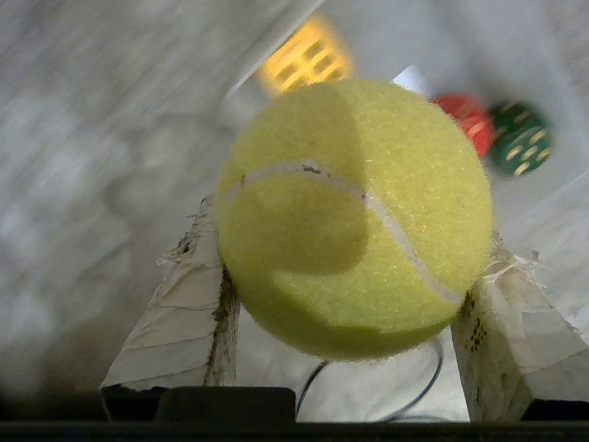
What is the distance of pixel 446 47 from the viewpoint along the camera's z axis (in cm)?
32.1

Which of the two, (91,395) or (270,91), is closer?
(270,91)

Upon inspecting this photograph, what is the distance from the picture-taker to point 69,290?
38.8cm

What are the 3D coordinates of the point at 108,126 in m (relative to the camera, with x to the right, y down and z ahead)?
(-0.145, -0.074, 0.312)

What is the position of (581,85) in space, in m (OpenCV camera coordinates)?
(0.280, -0.132, 0.373)

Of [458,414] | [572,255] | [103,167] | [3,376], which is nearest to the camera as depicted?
[103,167]

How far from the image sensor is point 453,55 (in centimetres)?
32.6

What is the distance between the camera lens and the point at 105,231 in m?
0.36

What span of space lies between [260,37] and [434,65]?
147mm

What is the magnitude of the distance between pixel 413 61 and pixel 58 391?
0.52 metres

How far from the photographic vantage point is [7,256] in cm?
35.6

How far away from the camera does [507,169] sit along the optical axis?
0.34 m

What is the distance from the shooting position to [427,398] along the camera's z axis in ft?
2.08

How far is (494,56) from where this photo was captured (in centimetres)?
33.6

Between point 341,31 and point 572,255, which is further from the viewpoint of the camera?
point 572,255

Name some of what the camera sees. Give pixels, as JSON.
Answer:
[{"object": "yellow-green tennis ball", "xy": [353, 214]}]

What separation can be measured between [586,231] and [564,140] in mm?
156

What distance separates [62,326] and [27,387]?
107 mm
